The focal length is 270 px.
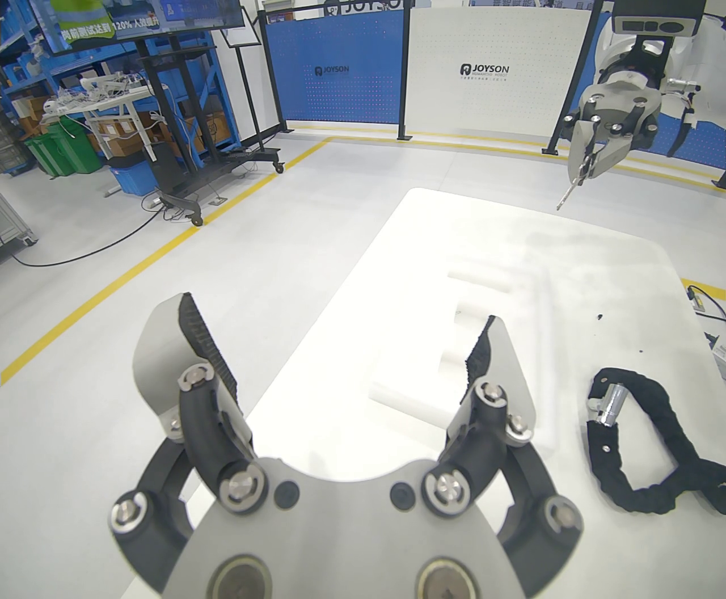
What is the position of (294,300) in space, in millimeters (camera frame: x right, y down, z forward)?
(-254, -19, 1308)

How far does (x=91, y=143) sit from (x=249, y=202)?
274.6cm

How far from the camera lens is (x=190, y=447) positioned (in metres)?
0.071

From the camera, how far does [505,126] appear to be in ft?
8.248

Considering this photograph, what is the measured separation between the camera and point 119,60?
224.8 centimetres

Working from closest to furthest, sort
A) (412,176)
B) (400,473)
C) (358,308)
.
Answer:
(400,473)
(358,308)
(412,176)

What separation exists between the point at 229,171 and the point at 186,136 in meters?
0.434

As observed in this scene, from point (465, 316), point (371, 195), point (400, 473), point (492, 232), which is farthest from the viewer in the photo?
point (371, 195)

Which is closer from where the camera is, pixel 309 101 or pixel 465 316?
pixel 465 316

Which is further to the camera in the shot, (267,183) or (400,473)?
(267,183)

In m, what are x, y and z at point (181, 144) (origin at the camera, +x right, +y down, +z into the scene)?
(-1.256, -1.214, 1.982)

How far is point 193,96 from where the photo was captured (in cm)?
189.2

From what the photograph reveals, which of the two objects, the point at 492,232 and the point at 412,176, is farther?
the point at 412,176

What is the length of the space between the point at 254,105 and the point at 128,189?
166.9cm

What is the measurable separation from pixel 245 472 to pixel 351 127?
3.742m

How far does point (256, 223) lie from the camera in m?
1.855

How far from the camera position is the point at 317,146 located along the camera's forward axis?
297.8 centimetres

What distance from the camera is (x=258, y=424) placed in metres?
0.322

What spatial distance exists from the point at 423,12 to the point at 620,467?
130.30 inches

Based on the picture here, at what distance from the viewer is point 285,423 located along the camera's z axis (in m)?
0.322

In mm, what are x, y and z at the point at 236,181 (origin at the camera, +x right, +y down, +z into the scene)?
(-1007, -1116, 2420)

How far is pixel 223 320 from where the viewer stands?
4.081 feet

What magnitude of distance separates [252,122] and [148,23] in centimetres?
167.0
